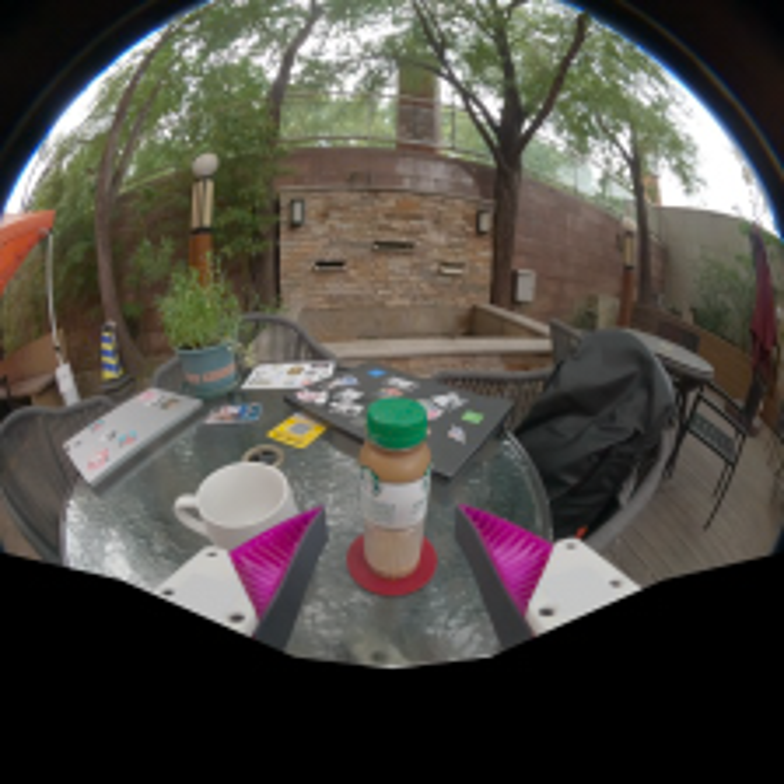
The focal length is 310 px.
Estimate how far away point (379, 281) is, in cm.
340.3
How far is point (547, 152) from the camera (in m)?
3.169
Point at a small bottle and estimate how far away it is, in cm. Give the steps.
Pixel: (397, 460)
Edge pixels: (362, 488), (428, 488)
Span in pixels = 428 - 362 = 66 px
True span ≈ 4.2 cm
Distance from the camera = focal length · true span / span in pixels = 310 · 4.2 / 66 = 19.7 cm
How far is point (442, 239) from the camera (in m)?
3.395
